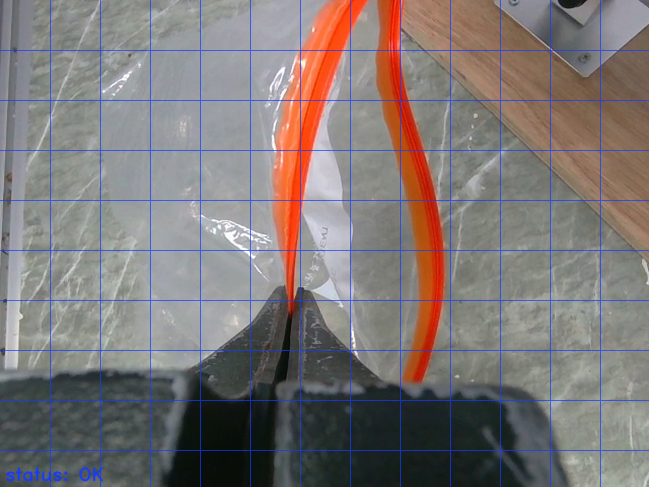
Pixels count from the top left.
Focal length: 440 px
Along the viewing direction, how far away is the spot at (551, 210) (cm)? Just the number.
34.3
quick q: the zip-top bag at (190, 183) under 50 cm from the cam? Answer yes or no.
yes
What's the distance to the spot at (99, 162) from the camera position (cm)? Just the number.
38.7
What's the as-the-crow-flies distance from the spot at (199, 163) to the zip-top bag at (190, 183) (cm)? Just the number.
1.9
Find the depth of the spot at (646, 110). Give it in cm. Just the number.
34.0
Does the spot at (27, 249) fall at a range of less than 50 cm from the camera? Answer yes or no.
yes
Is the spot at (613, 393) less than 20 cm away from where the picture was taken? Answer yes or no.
no
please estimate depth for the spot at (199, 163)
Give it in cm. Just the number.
37.8
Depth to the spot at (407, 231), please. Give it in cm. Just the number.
34.9
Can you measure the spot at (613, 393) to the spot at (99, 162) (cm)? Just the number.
45.1
